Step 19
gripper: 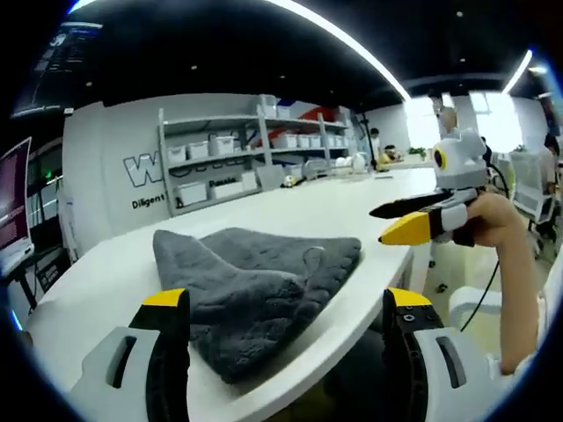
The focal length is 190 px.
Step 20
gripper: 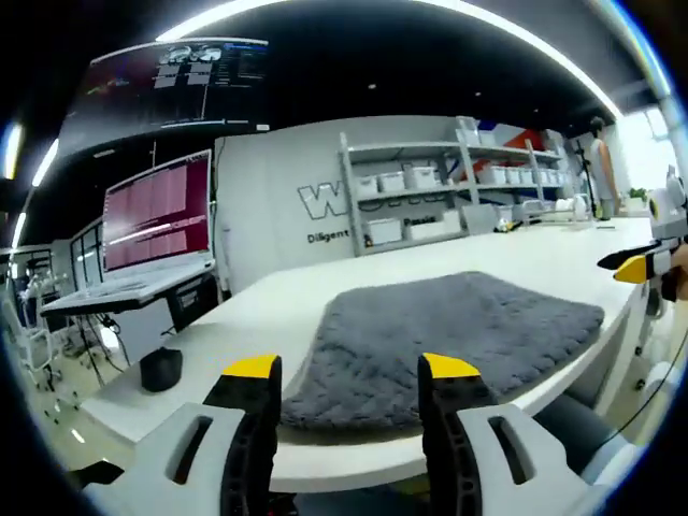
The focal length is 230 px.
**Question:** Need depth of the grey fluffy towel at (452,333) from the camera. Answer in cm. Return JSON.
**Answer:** {"estimate_cm": 21.2}

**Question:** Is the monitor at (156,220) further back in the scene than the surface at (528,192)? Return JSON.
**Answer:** {"estimate": false}

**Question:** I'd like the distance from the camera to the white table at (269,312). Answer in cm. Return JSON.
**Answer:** {"estimate_cm": 46.1}

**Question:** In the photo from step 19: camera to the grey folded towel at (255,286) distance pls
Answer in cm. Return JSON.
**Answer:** {"estimate_cm": 13.6}

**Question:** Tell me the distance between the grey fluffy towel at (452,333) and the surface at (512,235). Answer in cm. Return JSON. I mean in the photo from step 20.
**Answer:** {"estimate_cm": 108.0}

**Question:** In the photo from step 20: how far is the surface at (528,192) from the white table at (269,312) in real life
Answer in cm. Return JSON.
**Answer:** {"estimate_cm": 432.4}

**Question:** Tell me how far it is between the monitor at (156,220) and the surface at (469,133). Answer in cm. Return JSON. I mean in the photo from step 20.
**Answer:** {"estimate_cm": 334.9}

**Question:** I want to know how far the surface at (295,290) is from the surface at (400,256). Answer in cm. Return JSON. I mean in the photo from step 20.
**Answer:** {"estimate_cm": 50.2}

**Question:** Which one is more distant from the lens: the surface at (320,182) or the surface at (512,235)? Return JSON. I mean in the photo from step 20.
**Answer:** {"estimate": "surface at (320,182)"}

